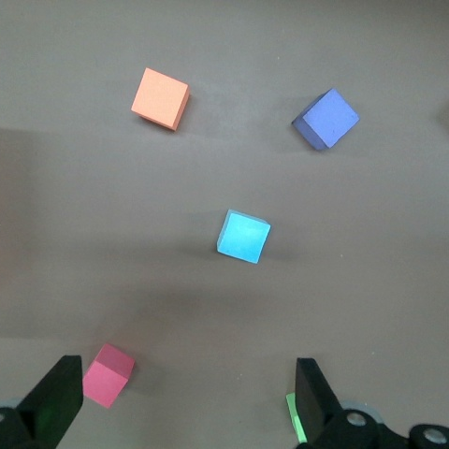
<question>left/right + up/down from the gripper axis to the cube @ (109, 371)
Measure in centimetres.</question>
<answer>left 14.9 cm / down 19.1 cm</answer>
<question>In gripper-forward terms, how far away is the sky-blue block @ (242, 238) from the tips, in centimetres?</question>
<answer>~36.1 cm</answer>
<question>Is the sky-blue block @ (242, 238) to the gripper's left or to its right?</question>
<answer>right</answer>
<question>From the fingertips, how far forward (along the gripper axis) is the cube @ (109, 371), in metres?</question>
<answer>~0.374 m</answer>
